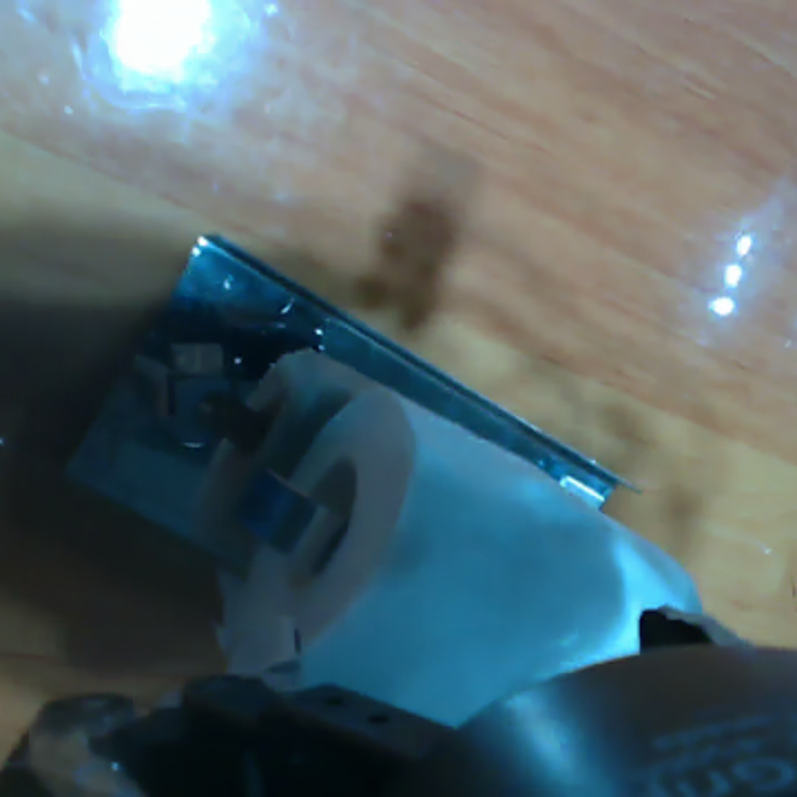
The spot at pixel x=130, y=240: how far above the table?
0.0 cm
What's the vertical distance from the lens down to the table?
33.8 cm
